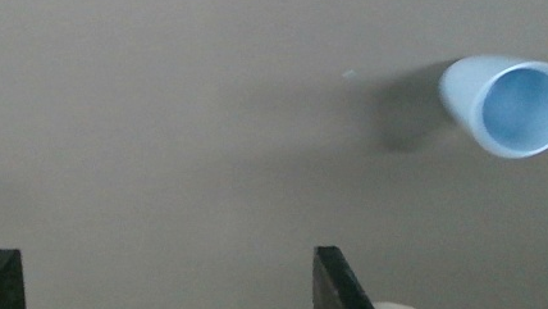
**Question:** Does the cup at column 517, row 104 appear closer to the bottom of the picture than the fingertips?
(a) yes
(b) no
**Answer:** b

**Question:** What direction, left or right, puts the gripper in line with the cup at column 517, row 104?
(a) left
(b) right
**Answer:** b

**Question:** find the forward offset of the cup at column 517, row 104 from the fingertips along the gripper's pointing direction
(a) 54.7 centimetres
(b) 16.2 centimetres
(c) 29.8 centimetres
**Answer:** c

